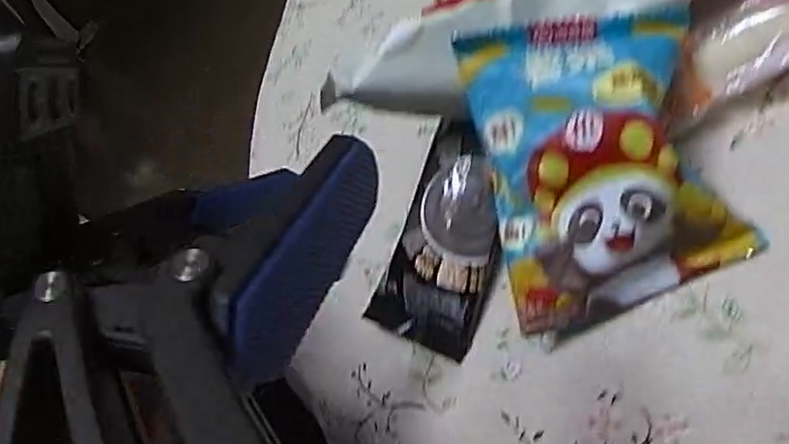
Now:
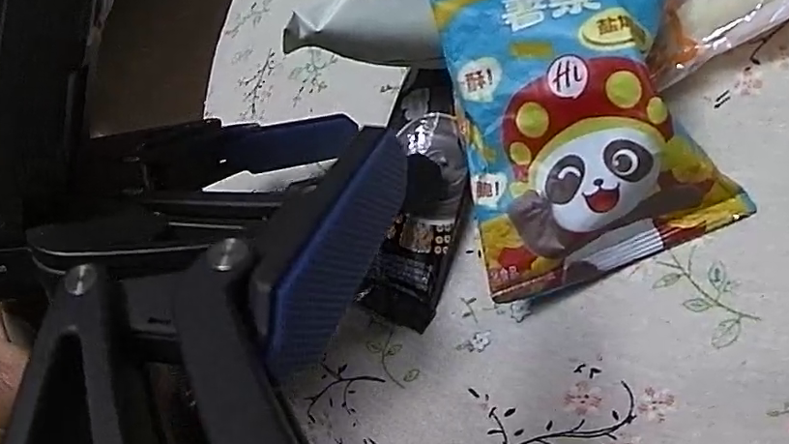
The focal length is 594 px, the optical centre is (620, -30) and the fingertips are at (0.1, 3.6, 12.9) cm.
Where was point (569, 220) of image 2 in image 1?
[589, 261]
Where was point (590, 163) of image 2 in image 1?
[608, 209]
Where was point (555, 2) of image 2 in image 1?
[572, 57]
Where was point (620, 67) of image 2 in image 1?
[633, 119]
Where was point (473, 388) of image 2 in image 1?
[505, 413]
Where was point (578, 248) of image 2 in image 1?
[600, 284]
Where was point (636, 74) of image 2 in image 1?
[649, 126]
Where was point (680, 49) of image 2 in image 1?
[694, 94]
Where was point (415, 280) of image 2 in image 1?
[452, 314]
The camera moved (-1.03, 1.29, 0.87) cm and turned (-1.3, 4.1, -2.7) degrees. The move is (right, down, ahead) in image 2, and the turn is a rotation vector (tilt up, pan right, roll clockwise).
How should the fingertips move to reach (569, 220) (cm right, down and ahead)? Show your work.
Match in image 1: (589, 261)
Lens distortion: noticeable, but triangulation still works here
Corrected for the turn = (589, 261) rotated by (1.3, -4.1, 2.7) degrees = (533, 244)
Parallax in x = 533 - 569 = -36 px
Pixels from centre = 533 - 620 = -87 px
Depth = (focal length * move right - pixels from centre * move ahead) / parallax = (594 * (-1.03) - (-87) * 0.87) / (-36) = (-611.82 - (-75.69)) / (-36) = -536.13 / (-36) = 14.9 cm
Right of the camera ≈ -1.4 cm
Down from the camera ≈ 6.7 cm
From the fingertips = (right, down, depth) - fingertips = (-1.4, 6.7, 14.9) - (0.1, 3.6, 12.9) = (-1.5, 3.1, 2.0) cm
Would closing now pinch that exact spot? no
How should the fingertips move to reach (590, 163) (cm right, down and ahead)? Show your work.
Match in image 1: (608, 209)
Lens distortion: small
Corrected for the turn = (608, 209) rotated by (1.3, -4.1, 2.7) degrees = (555, 193)
Parallax in x = 555 - 590 = -35 px
Pixels from centre = 555 - 620 = -65 px
Depth = (focal length * move right - pixels from centre * move ahead) / parallax = (594 * (-1.03) - (-65) * 0.87) / (-35) = (-611.82 - (-56.55)) / (-35) = -555.27 / (-35) = 15.9 cm
Right of the camera ≈ -0.8 cm
Down from the camera ≈ 5.4 cm
From the fingertips = (right, down, depth) - fingertips = (-0.8, 5.4, 15.9) - (0.1, 3.6, 12.9) = (-0.9, 1.8, 3.0) cm
Would closing now pinch that exact spot? no
